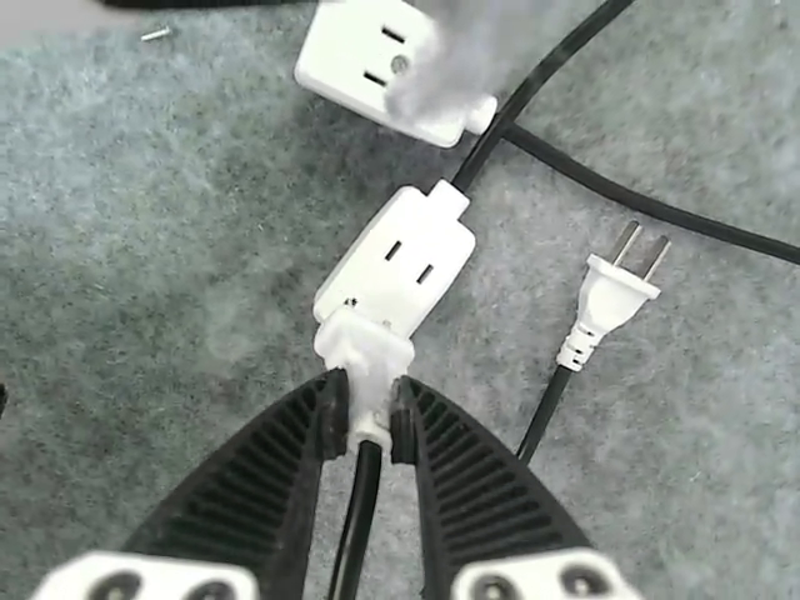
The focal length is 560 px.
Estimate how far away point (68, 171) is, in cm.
17.2
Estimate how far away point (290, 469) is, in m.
0.100
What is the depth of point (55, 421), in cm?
19.0
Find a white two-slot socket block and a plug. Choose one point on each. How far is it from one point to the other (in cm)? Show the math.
White two-slot socket block: at (359, 43), depth ≈ 14.9 cm
Plug: at (615, 293), depth ≈ 18.8 cm
Difference across the image ≈ 10.4 cm
Depth difference = 18.8 - 14.9 = 3.9 cm
Distance = sqrt(difference across the image^2 + depth difference^2) = sqrt(10.4^2 + 3.9^2) = 11.1 cm
